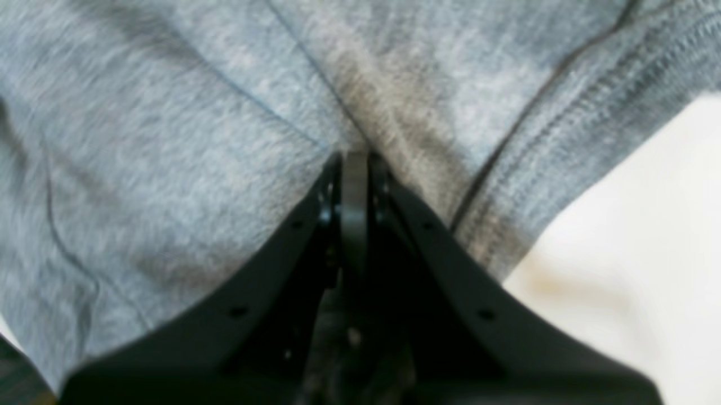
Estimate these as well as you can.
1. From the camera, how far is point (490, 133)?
About 4.0 in
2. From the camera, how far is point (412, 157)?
About 4.2 in
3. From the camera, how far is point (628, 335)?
About 4.8 in
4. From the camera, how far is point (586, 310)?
About 4.8 in
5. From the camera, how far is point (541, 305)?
About 4.8 in
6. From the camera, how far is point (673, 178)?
About 4.2 in
